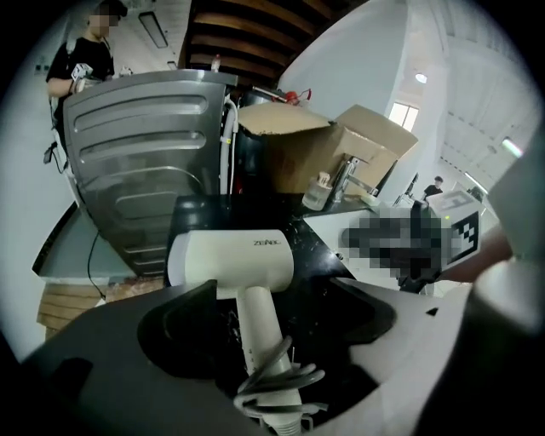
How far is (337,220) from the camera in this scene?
0.358 metres

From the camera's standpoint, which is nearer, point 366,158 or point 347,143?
point 347,143

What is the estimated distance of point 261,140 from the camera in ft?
3.684

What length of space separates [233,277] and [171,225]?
184 millimetres

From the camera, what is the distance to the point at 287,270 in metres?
0.117

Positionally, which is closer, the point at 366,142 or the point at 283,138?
the point at 366,142

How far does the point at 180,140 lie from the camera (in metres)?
0.272

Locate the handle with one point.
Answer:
(261, 324)

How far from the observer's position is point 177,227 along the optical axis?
199 mm

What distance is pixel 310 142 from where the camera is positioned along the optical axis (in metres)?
0.414

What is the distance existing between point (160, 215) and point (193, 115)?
343 mm

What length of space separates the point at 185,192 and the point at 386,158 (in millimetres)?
856

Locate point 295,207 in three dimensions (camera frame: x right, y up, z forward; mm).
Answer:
(61, 29, 345)

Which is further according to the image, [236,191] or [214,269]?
[236,191]

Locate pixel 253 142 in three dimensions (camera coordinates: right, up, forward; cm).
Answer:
(-19.5, 72.9, 113.2)

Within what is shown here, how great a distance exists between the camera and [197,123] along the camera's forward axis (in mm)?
266

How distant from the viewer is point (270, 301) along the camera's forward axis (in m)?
0.100

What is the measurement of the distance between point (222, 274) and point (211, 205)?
0.671 ft
